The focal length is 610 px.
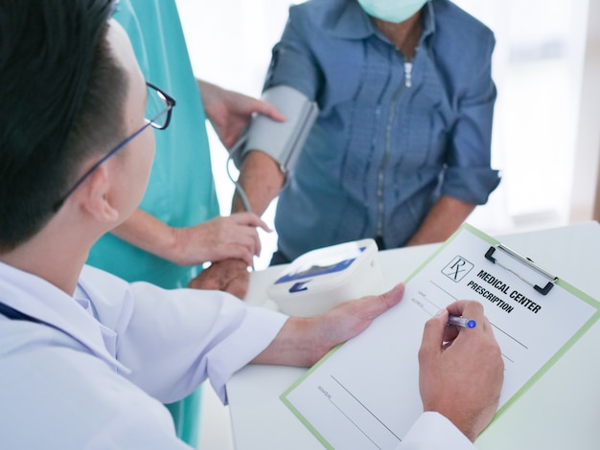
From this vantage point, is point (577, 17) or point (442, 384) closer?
point (442, 384)

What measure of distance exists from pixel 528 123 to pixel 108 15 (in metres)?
1.85

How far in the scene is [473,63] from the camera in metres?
1.26

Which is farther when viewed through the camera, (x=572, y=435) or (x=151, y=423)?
(x=572, y=435)

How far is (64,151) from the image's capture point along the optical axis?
0.57m

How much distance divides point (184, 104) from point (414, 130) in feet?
1.61

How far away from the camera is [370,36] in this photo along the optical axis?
126 centimetres

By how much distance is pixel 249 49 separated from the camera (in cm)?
180

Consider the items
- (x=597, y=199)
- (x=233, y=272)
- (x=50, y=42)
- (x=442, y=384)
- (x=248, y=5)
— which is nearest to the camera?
(x=50, y=42)

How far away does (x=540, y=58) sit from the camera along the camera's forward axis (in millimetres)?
2021

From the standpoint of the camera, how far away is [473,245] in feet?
2.71

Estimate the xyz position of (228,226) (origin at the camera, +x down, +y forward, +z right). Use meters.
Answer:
(0.00, 1.09, -0.13)

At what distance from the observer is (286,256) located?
1.52 metres

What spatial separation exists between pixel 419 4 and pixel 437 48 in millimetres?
119

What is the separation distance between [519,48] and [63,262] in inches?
68.5

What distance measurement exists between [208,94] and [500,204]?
132 cm

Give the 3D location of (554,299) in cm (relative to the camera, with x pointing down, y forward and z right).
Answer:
(9, 73, 30)

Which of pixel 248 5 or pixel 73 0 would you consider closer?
pixel 73 0

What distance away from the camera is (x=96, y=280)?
2.82ft

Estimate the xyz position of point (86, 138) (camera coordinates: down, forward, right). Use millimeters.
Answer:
(-83, 584, -205)

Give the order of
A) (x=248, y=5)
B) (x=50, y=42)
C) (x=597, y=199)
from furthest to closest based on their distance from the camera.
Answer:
1. (x=597, y=199)
2. (x=248, y=5)
3. (x=50, y=42)

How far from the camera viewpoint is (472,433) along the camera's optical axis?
0.65 meters

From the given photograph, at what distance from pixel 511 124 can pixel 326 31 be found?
112 centimetres
